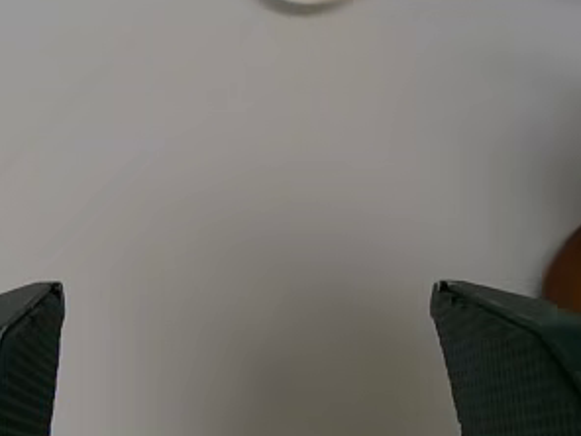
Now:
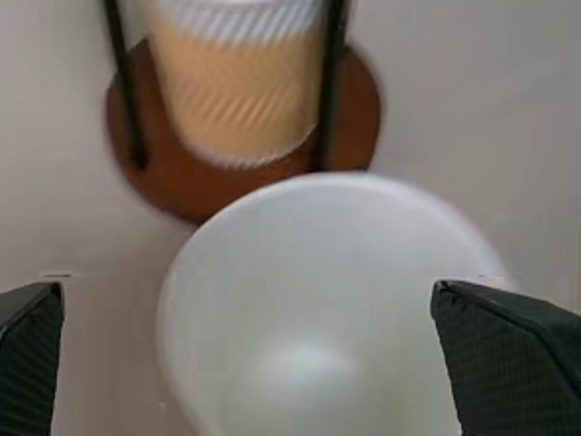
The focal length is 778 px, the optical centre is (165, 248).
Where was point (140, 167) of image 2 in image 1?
hidden
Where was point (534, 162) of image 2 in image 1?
out of view
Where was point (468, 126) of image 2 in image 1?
out of view
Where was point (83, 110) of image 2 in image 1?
hidden
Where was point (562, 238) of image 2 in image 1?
out of view
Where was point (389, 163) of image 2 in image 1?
out of view
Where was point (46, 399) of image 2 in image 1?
on the gripper
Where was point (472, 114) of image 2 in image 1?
out of view
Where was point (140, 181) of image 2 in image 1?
hidden
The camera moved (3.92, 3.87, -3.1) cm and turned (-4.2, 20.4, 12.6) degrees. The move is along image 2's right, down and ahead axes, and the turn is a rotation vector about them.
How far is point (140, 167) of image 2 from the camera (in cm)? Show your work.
Match in image 1: hidden, so can't triangulate
Estimated depth ≈ 28.5 cm
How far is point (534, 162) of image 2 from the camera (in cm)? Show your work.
Match in image 1: out of view, so can't triangulate
Estimated depth ≈ 27.9 cm
